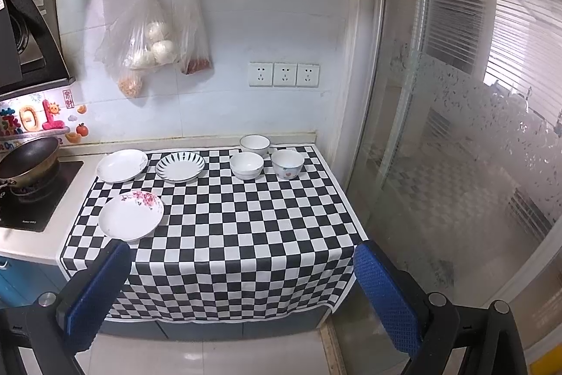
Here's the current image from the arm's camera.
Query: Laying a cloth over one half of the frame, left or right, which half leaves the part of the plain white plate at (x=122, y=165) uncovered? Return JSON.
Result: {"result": "right"}
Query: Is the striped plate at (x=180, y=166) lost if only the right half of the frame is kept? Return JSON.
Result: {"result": "yes"}
